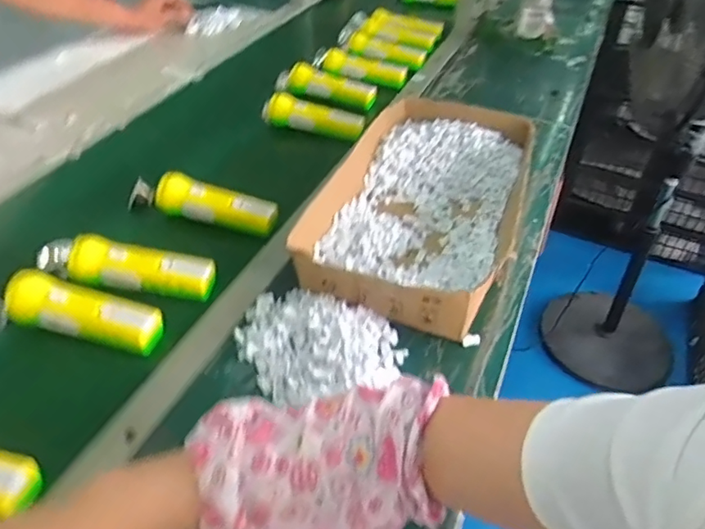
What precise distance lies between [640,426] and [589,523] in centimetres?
6.4

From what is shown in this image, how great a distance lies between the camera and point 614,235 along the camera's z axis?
188.0cm

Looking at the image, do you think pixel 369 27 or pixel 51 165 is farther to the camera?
pixel 369 27

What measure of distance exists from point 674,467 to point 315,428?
0.226 metres

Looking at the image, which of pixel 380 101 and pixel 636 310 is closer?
pixel 380 101

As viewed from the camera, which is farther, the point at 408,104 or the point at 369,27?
the point at 369,27

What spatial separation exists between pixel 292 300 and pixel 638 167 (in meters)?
1.435

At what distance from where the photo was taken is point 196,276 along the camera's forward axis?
0.676 metres

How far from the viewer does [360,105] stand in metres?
1.062

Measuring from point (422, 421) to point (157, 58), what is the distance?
3.586 feet

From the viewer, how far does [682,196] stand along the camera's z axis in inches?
64.09

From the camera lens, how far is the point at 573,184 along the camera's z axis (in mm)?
1830

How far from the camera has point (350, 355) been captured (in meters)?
0.589

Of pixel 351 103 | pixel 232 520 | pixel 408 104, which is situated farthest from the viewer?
pixel 351 103

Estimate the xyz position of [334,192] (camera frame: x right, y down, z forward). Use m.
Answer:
(-0.024, -0.100, 0.773)

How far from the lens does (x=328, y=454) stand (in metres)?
0.392

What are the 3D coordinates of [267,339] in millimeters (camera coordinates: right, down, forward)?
(-93, 82, 617)

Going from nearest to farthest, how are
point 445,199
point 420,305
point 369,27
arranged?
point 420,305
point 445,199
point 369,27

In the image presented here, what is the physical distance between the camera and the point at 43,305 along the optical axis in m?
0.623

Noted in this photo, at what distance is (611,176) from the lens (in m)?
1.765

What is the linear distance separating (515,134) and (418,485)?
64.8 centimetres

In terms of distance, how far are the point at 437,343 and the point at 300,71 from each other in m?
0.647

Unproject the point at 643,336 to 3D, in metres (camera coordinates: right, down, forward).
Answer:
(0.797, 0.196, 1.494)
